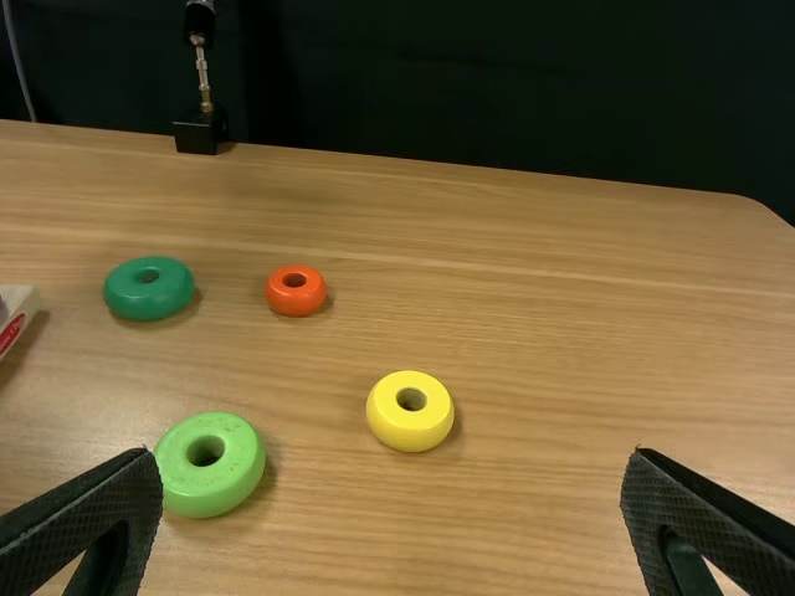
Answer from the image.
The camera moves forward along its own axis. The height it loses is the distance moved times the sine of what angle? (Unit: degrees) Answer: 37°
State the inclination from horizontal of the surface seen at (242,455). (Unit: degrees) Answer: 1°
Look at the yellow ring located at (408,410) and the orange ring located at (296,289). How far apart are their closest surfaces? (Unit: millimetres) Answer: 87 mm
